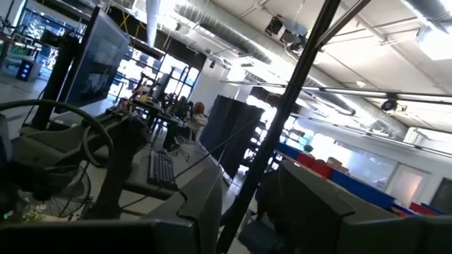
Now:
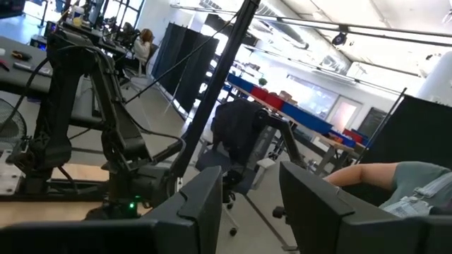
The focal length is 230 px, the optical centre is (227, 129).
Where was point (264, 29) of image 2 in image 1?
[307, 97]
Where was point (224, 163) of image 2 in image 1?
[269, 235]
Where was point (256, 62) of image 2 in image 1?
[300, 128]
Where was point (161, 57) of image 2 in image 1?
[209, 125]
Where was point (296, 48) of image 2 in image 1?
[341, 114]
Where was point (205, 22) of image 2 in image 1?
[250, 93]
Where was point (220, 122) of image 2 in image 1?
[264, 190]
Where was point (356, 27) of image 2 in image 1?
[406, 94]
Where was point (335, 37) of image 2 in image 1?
[383, 102]
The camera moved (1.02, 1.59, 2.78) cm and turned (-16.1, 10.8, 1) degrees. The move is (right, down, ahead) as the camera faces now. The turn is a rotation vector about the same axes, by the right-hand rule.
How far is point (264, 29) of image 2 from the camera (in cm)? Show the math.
Same point in image 1: (307, 97)
Lens distortion: small
With the camera's turn undone = (307, 97) rotated by (16.1, -10.8, -1) degrees = (264, 29)
Parallax in x = 264 - 264 = 0 px, too small to triangulate
Depth by eye ≈ 507.2 cm
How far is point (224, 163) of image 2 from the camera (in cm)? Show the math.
Same point in image 1: (269, 235)
Lens distortion: small
With the camera's turn undone = (269, 235) rotated by (16.1, -10.8, -1) degrees = (224, 162)
Parallax in y = 162 - 163 = -1 px, too small to triangulate
Depth by eye ≈ 198.1 cm
